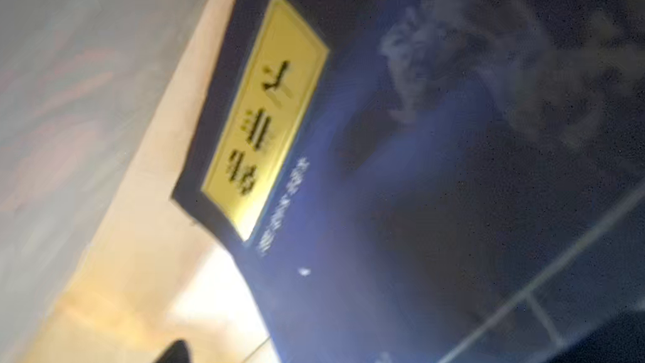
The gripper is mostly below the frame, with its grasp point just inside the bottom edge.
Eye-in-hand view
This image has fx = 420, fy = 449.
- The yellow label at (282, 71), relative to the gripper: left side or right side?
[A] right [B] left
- B
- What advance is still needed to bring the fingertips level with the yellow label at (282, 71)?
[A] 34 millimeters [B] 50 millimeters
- B
